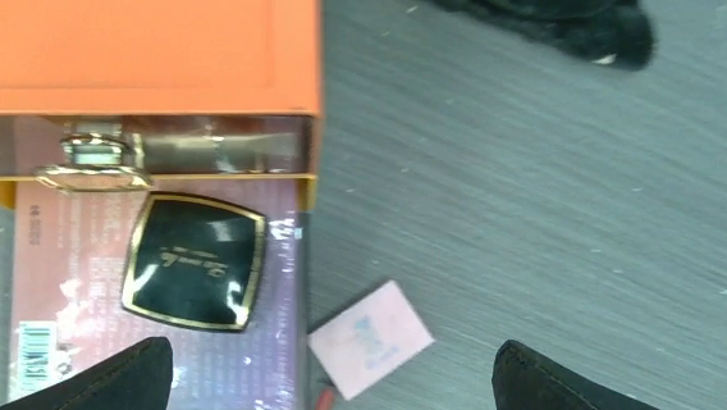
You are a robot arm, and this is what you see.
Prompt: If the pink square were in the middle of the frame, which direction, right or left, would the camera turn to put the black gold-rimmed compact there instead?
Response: left

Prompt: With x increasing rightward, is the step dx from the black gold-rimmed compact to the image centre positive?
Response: yes

